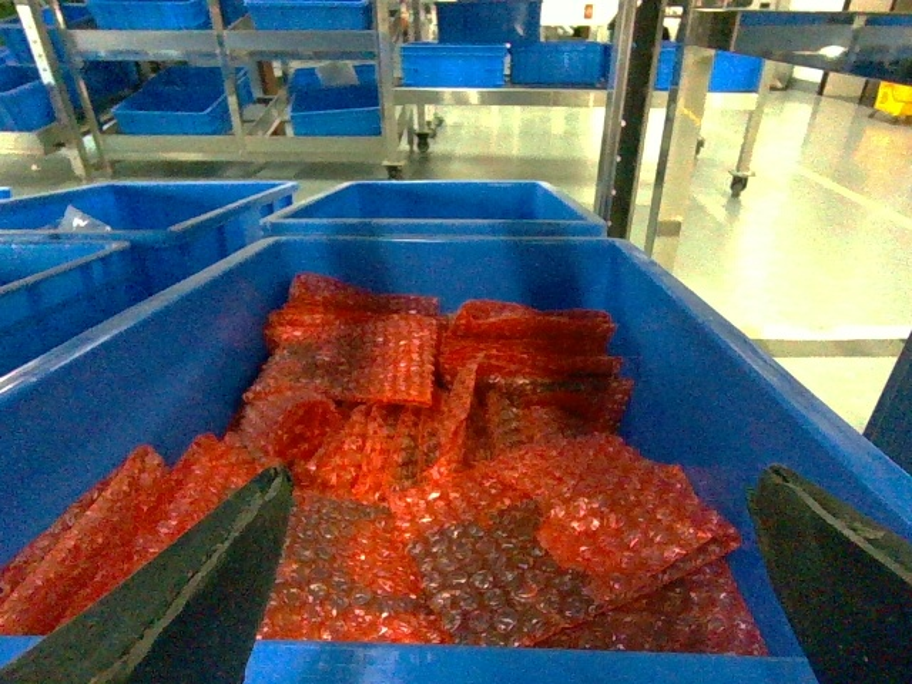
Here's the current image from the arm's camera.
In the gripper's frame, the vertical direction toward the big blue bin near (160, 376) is down.
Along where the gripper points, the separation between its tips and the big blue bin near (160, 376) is 8.4 inches.
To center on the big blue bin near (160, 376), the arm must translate left.
